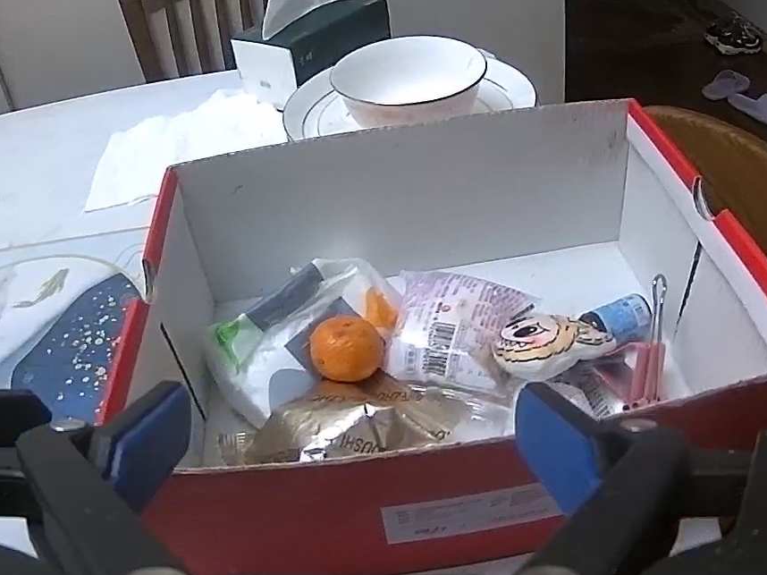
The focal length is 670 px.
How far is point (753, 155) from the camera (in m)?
0.444
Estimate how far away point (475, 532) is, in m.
0.254
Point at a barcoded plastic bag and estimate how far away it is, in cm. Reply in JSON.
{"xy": [450, 325], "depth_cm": 32.7}
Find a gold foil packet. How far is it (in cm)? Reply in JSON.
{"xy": [361, 427], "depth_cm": 28.4}
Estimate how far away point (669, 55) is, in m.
2.299
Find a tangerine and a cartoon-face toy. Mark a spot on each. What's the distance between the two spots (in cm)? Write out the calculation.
Tangerine: at (345, 349), depth: about 32.6 cm
Cartoon-face toy: at (535, 343), depth: about 29.5 cm
Difference across the image: about 8.7 cm
Depth difference = 32.6 - 29.5 = 3.1 cm
Distance = sqrt(difference across the image^2 + depth difference^2) = sqrt(8.7^2 + 3.1^2) = 9.2 cm
